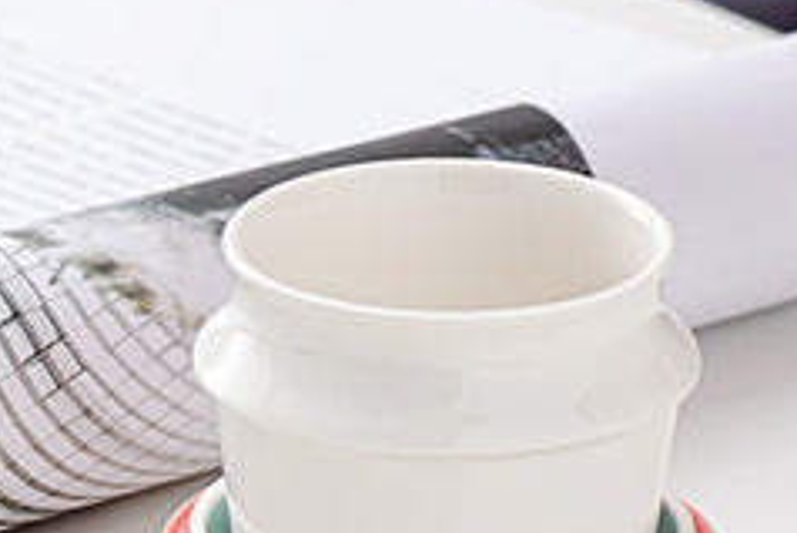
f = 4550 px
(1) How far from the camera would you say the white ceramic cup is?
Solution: around 67.7 centimeters
